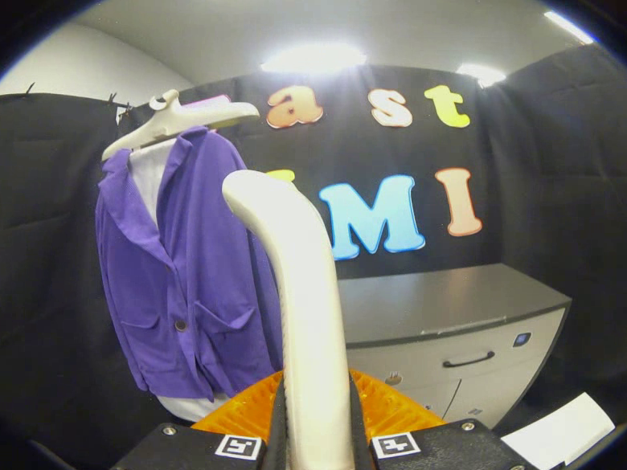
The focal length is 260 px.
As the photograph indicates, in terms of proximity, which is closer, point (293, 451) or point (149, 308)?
point (293, 451)

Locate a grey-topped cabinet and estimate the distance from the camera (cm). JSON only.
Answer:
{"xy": [452, 313], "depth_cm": 40.2}

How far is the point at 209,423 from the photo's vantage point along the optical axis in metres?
0.070

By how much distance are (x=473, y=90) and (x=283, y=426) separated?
1.409 m

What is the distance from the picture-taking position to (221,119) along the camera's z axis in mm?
424

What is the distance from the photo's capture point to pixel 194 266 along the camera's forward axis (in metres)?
0.389

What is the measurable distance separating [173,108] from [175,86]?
3.106 meters

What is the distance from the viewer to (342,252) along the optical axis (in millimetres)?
926

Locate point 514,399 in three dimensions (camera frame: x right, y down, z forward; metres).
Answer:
(0.507, 0.452, 0.376)

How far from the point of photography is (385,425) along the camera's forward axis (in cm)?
7.0

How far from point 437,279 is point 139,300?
65.9cm

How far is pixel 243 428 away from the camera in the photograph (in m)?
0.070

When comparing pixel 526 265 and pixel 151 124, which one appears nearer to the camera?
pixel 151 124

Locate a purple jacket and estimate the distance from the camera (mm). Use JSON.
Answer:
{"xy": [188, 274], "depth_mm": 384}

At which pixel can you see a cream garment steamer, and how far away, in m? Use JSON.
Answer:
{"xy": [308, 313], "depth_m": 0.116}

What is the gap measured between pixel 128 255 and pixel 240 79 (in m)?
1.046

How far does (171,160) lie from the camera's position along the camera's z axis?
0.386m

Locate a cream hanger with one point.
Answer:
(179, 120)

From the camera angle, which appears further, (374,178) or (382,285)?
(374,178)

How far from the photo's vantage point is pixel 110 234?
400 millimetres

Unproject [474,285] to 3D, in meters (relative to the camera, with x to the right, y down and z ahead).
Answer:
(0.373, 0.125, 0.517)
